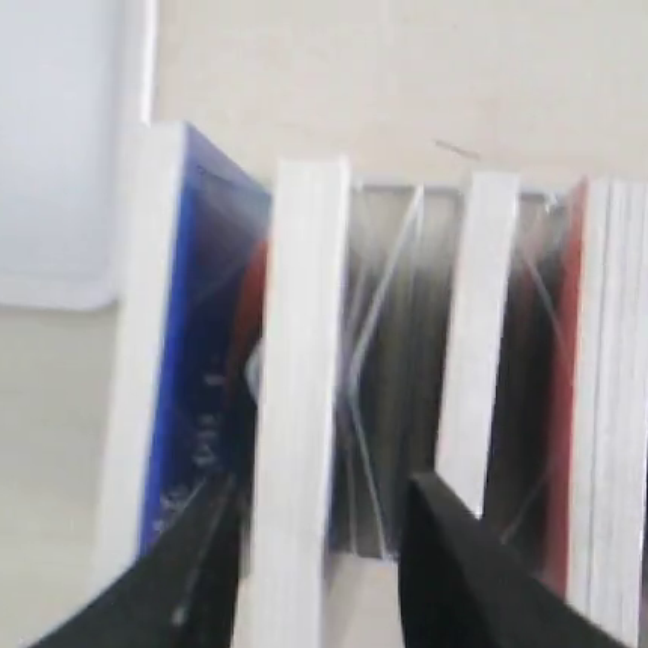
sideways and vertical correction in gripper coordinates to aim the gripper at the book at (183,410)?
left by 0.038 m, then down by 0.020 m
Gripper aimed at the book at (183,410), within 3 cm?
no
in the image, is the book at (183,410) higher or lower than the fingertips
higher
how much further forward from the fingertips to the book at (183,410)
0.083 m
